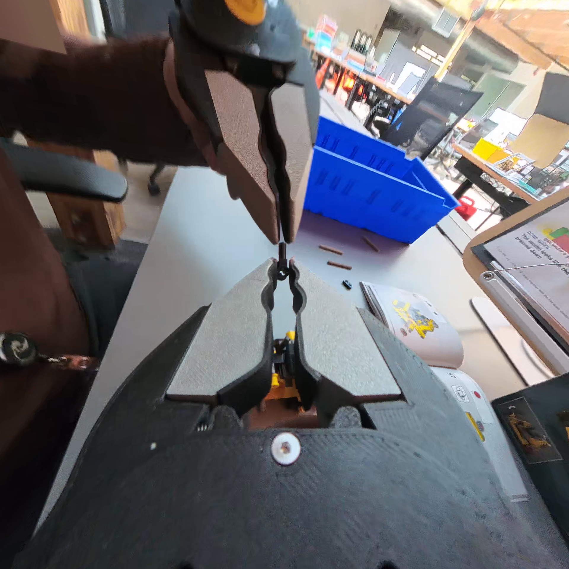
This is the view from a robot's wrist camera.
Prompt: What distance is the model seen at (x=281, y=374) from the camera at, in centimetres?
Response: 18 cm.

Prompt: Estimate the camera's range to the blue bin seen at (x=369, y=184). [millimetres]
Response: 376 mm.

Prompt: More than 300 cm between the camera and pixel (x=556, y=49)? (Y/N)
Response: Y.

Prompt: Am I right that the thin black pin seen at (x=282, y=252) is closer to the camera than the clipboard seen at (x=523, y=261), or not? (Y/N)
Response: Y.

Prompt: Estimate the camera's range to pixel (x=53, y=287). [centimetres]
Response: 24 cm.

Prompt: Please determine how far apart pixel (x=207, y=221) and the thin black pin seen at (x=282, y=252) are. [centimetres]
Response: 21 cm.

